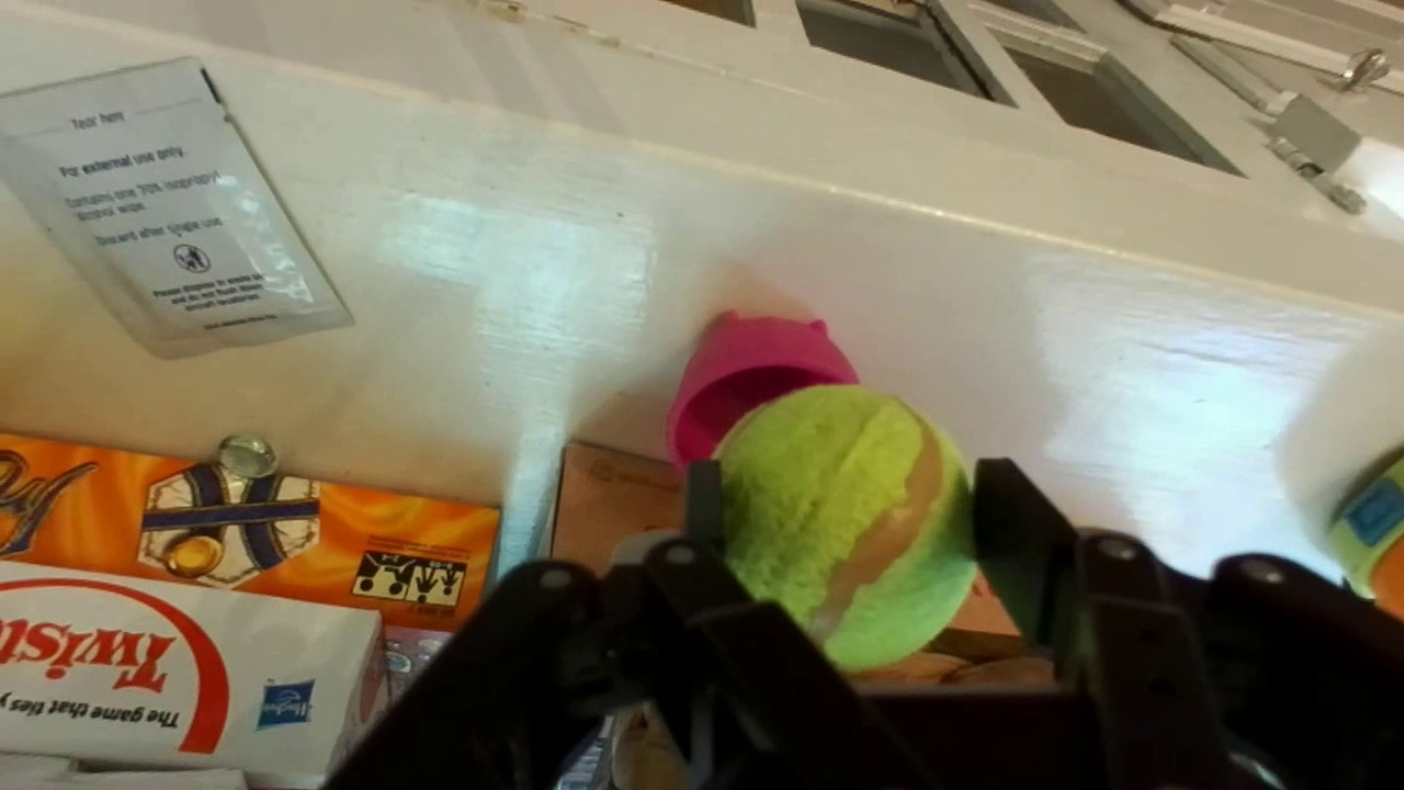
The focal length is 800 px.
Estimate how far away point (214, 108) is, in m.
0.193
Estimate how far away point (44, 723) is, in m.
0.200
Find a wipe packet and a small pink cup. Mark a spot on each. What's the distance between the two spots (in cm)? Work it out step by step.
Wipe packet: at (176, 218), depth ≈ 21.0 cm
Small pink cup: at (769, 348), depth ≈ 21.3 cm
Offset across the image ≈ 15.8 cm
Depth offset = 21.3 − 21.0 = 0.3 cm
Total distance = √(offset across the image² + depth offset²) = √(15.8² + 0.3²) = 15.8 cm
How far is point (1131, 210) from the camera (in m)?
0.251
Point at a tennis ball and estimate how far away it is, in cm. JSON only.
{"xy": [838, 538], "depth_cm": 15.3}
